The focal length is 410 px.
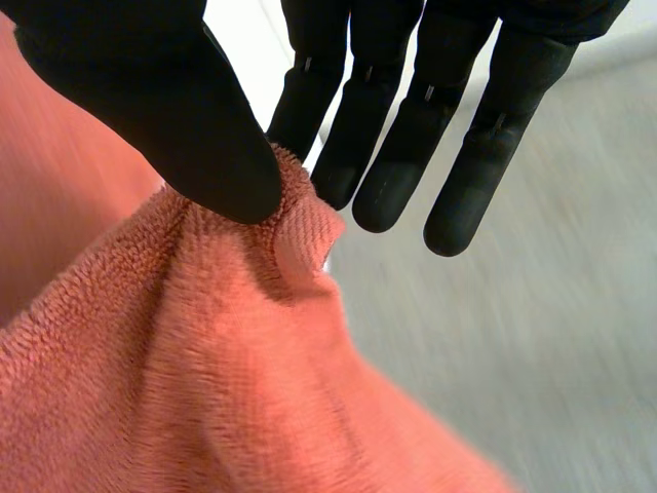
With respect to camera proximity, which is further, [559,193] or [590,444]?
[559,193]

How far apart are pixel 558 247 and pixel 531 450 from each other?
0.294 meters

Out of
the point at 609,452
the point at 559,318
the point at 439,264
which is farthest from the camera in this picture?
the point at 439,264

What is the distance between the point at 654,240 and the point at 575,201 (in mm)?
117

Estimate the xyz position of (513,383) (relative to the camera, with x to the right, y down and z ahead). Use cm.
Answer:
(25.8, 19.2, 54.9)

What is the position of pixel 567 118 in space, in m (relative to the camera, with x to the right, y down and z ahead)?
(0.433, -0.223, 0.717)

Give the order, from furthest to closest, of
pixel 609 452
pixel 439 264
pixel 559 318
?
1. pixel 439 264
2. pixel 559 318
3. pixel 609 452

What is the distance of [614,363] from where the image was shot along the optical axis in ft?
1.703

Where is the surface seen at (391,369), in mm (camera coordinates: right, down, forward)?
(102, 192, 617)

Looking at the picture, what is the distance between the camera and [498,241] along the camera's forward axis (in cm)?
65.3

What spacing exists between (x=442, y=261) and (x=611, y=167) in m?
0.307

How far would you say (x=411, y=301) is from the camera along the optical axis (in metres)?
0.657

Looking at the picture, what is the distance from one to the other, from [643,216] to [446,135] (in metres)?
0.354

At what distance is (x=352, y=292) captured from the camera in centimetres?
70.2

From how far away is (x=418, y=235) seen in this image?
710 millimetres

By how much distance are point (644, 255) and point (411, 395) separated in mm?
386

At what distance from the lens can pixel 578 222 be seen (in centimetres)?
62.2

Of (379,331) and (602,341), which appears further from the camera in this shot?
(379,331)

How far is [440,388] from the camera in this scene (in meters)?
0.578

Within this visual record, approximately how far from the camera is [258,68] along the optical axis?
1.962 ft

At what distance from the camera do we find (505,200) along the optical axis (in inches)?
26.86

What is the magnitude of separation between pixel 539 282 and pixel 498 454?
0.248m

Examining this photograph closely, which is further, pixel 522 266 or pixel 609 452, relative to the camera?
pixel 522 266
